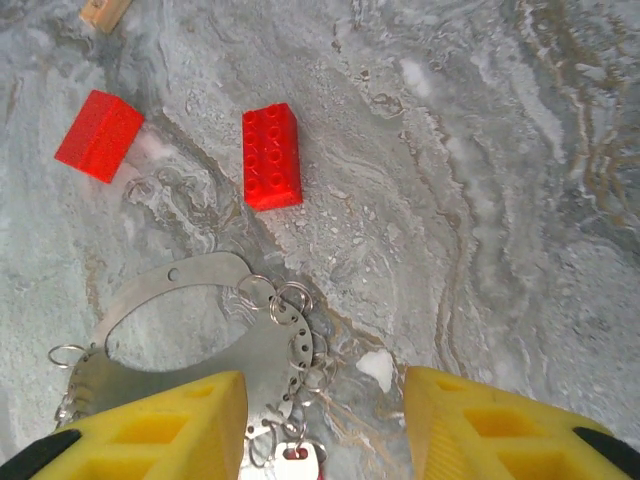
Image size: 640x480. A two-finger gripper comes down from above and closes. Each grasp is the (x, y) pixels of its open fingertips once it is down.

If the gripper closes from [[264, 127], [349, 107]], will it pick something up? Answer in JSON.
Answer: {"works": false, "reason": "finger_hits_object"}

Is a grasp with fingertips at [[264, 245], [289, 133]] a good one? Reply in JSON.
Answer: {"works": false, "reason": "finger_hits_object"}

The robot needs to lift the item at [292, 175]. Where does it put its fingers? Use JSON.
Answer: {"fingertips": [[238, 169], [314, 154]]}

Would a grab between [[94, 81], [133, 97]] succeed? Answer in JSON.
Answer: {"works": false, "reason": "slips"}

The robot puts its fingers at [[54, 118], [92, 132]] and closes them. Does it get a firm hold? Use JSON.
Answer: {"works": false, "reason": "misses"}

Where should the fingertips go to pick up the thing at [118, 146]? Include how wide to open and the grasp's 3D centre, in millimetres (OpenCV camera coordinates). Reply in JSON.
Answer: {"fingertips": [[83, 184], [133, 101]], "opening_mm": 76, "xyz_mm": [-166, -76, 302]}

